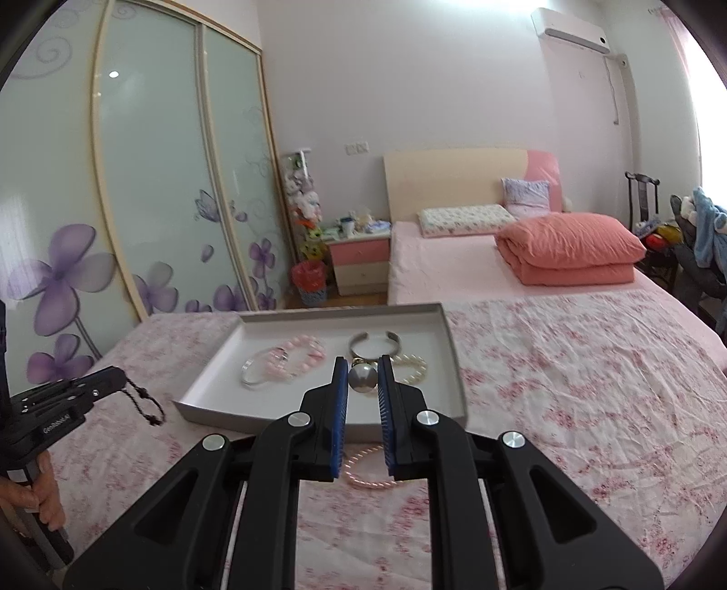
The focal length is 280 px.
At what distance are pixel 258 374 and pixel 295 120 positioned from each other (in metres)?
2.261

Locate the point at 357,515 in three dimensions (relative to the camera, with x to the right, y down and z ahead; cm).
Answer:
(-0.4, 17.4, 17.0)

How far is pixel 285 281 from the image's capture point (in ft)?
7.348

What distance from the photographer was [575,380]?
0.242m

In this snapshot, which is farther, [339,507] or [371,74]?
[371,74]

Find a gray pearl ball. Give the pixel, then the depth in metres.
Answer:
(362, 377), 0.115 metres

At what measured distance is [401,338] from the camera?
376mm

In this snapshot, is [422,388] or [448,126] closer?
[422,388]

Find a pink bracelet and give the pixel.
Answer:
[368, 472]

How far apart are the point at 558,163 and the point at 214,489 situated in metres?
2.709

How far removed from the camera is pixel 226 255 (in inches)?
59.68

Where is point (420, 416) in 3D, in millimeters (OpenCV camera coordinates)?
(17, 36, 76)

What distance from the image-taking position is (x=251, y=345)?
1.352 ft

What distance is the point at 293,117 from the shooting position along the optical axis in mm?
1933

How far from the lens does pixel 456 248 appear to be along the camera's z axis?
1524 mm

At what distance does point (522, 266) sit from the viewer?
107.5 cm

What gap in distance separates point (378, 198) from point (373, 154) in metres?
0.366

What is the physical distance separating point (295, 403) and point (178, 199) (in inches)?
51.17

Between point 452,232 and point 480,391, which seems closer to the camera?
point 480,391
